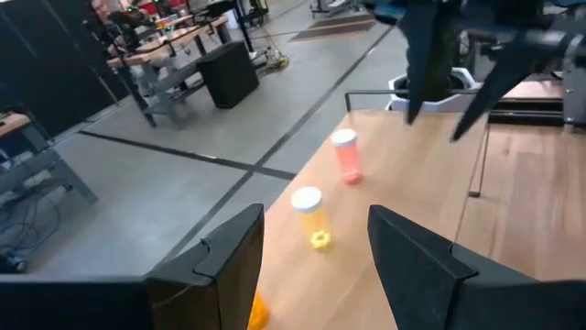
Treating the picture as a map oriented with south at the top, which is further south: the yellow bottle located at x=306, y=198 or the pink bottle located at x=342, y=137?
the pink bottle
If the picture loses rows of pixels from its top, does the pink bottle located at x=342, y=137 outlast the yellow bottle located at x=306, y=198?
no
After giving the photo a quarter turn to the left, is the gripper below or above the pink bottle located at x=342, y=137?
below
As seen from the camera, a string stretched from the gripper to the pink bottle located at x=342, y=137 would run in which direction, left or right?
right
